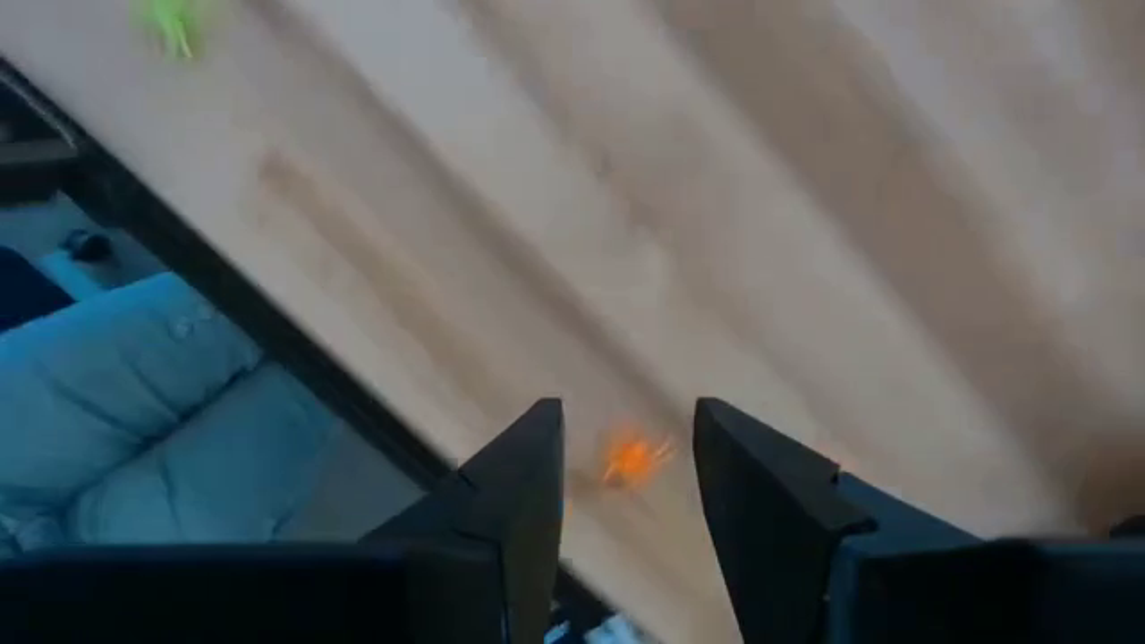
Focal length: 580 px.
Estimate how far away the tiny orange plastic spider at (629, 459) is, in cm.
25.8
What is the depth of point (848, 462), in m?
0.250
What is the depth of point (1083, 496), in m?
0.248
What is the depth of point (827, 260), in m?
0.223
